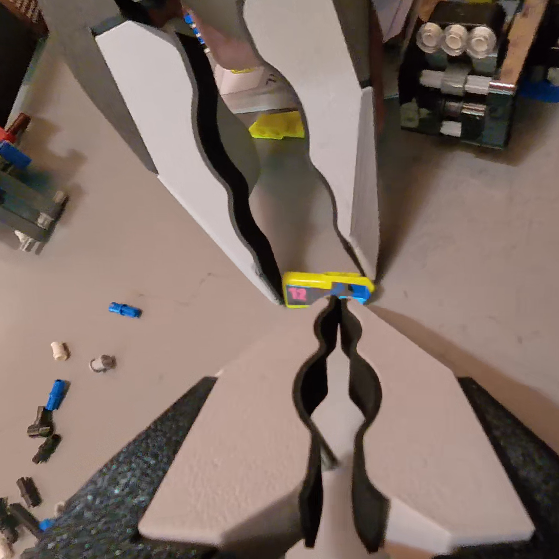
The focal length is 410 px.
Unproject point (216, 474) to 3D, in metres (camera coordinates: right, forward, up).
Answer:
(-0.010, 0.071, -0.036)

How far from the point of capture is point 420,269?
0.154 metres

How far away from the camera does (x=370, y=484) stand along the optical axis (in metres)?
0.066

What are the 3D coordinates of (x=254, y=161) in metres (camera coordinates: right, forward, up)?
(-0.008, 0.201, 0.049)

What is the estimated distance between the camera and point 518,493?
0.060m

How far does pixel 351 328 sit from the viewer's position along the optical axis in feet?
0.389

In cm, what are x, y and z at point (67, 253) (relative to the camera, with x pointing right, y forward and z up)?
(-11.2, 25.5, 0.9)

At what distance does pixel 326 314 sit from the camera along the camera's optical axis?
0.397ft

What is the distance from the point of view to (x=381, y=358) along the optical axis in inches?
3.87

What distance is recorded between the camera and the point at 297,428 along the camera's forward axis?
0.079 m

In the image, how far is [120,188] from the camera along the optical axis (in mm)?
251

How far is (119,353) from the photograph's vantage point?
0.215 m
